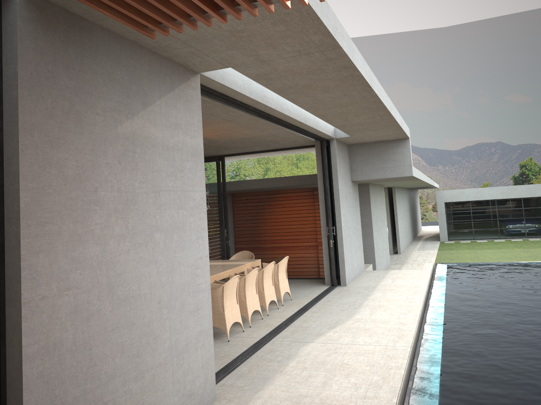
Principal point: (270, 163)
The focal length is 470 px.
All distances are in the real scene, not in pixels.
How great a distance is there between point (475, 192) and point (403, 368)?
22201mm

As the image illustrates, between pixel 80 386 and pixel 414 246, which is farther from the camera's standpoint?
pixel 414 246

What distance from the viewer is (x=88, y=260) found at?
3145 mm

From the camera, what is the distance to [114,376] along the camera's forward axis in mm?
3271

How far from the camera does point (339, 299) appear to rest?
8834 millimetres

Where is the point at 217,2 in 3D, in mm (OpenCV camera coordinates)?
(-316, -959, 2775)

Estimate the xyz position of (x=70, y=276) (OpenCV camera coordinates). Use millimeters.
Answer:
(-1280, 724, 2981)

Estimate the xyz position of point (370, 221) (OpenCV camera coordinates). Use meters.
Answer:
(3.04, 1.78, 14.19)

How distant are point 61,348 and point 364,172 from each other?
9.52 meters

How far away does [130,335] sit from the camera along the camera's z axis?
11.4 feet

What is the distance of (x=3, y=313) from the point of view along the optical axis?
2.70 metres

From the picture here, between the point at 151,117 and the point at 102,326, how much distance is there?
171 centimetres

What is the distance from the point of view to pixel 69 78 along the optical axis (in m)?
3.14

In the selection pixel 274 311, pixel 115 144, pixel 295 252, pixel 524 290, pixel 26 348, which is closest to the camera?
pixel 26 348

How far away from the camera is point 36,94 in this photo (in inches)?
113

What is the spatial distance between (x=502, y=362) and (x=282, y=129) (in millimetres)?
5176

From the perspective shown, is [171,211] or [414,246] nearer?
[171,211]

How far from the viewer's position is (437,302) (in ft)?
26.5

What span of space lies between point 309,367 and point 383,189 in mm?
12492

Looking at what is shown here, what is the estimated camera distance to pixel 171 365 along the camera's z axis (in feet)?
12.8

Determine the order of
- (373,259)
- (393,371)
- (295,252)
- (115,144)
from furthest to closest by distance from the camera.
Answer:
1. (295,252)
2. (373,259)
3. (393,371)
4. (115,144)

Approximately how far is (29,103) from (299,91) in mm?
3636
